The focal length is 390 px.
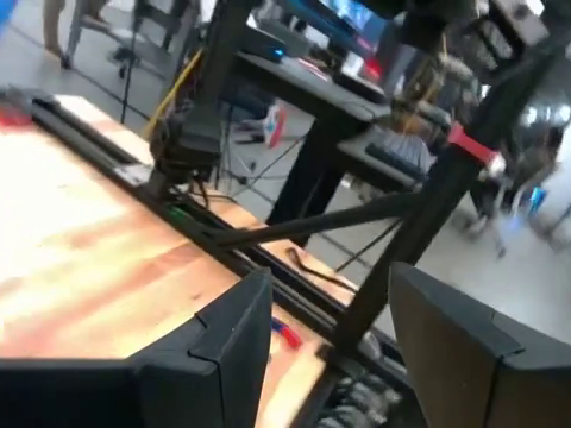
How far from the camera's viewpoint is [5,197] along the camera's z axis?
0.489 m

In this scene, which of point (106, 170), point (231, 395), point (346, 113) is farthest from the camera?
point (346, 113)

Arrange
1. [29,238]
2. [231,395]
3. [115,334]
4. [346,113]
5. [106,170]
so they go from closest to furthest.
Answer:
[231,395] → [115,334] → [29,238] → [106,170] → [346,113]

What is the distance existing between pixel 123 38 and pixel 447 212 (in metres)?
3.378

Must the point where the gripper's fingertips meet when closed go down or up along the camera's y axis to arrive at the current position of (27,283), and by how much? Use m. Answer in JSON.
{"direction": "down", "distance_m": 0.052}

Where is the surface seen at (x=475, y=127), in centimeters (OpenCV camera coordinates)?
(19.5, -8.9, 39.2)

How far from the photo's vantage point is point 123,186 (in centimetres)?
62.2

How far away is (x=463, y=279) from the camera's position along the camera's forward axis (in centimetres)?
293.9

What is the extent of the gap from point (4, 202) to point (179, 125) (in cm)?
24.0

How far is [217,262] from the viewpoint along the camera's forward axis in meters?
0.572

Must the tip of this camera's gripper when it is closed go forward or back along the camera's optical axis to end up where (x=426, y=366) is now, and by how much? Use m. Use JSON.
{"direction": "back", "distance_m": 0.029}

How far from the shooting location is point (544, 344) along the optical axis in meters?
0.061

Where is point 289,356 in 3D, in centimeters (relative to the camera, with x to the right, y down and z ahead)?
(0.5, 17.6, 47.7)

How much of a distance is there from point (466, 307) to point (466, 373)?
1.4 centimetres

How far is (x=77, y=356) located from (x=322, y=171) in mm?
670

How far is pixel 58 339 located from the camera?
36.2cm

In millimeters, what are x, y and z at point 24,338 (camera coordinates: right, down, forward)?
(-236, 113, 349)

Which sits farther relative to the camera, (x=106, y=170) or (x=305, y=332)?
(x=106, y=170)

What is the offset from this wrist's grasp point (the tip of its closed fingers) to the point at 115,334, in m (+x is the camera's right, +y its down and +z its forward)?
(-0.185, 0.103, 0.284)

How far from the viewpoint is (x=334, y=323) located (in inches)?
21.12

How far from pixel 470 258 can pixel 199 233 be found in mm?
3466

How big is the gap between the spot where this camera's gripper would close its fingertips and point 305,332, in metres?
0.438

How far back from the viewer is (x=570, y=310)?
140.96 inches

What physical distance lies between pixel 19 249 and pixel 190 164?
0.253 meters

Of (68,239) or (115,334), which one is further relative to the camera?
(68,239)

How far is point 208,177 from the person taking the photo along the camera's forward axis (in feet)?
2.224

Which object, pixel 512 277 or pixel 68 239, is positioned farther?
pixel 512 277
